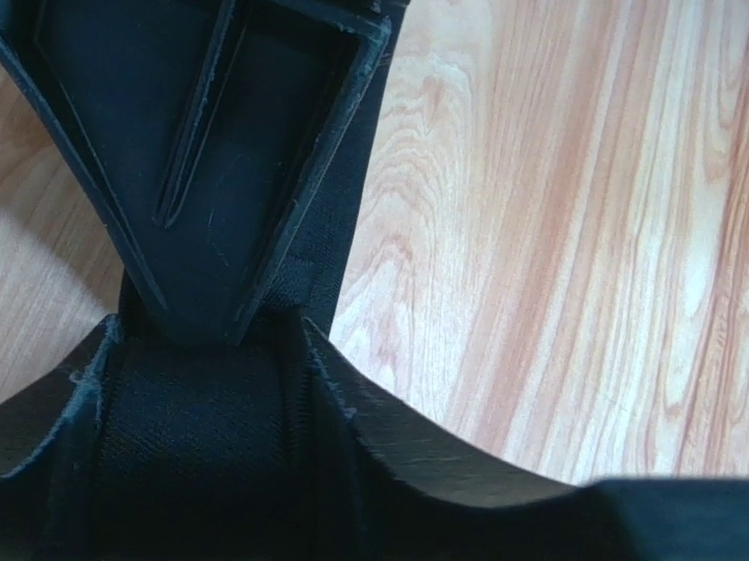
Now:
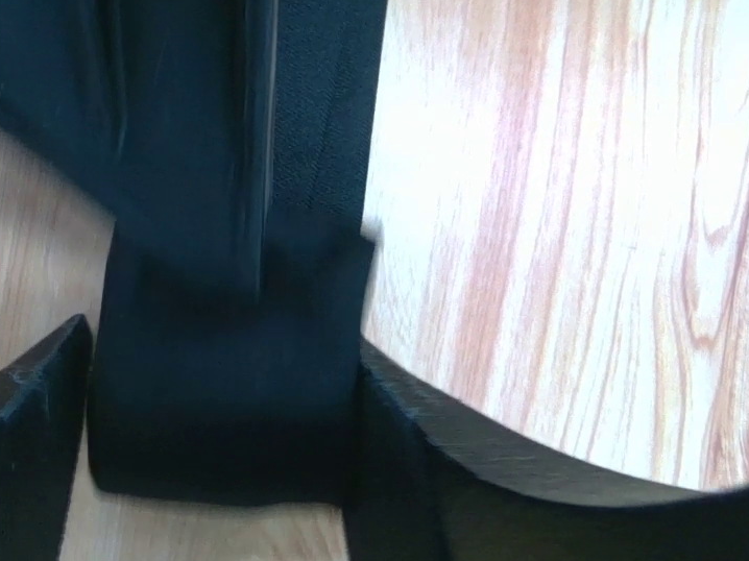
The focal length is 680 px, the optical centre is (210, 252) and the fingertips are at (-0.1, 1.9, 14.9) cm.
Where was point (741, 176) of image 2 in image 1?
[691, 368]
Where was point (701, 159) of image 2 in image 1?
[666, 344]
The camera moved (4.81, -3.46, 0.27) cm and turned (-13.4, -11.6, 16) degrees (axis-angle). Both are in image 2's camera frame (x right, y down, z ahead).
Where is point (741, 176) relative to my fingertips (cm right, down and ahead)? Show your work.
Same point in image 1: (691, 368)
Lens distortion: small
With the camera's turn undone = (691, 368) rotated by (13.4, 11.6, -16) degrees = (936, 29)
Shift in x = 936 - 741 = 195 px
Pixels from centre = 936 - 210 = 726 px
Depth = (focal length * move right - pixels from centre * move ahead) / shift = (680 * 4.81 - 726 * 0.27) / 195 = (3270.8 - 196.02) / 195 = 3074.78 / 195 = 15.8 cm
Right of the camera = (x - centre x) * depth / focal length = (741 - 210) * 15.8 / 680 = 12.3 cm
Down from the camera = (y - centre y) * depth / focal length = (176 - 252) * 15.8 / 680 = -1.8 cm
Offset = (right, down, depth) - fingertips = (12.3, -1.8, 15.8) - (-0.1, 1.9, 14.9) = (12.4, -3.7, 0.9) cm
Between the fingers? no
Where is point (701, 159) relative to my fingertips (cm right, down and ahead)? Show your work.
Same point in image 1: (666, 344)
Lens distortion: small
With the camera's turn undone = (666, 344) rotated by (13.4, 11.6, -16) degrees = (898, 9)
Shift in x = 898 - 701 = 197 px
Pixels from centre = 898 - 210 = 688 px
Depth = (focal length * move right - pixels from centre * move ahead) / shift = (680 * 4.81 - 688 * 0.27) / 197 = (3270.8 - 185.76) / 197 = 3085.04 / 197 = 15.7 cm
Right of the camera: about 11.5 cm
Down from the camera: about -2.2 cm
Offset = (right, down, depth) - fingertips = (11.5, -2.2, 15.7) - (-0.1, 1.9, 14.9) = (11.6, -4.1, 0.8) cm
Between the fingers? no
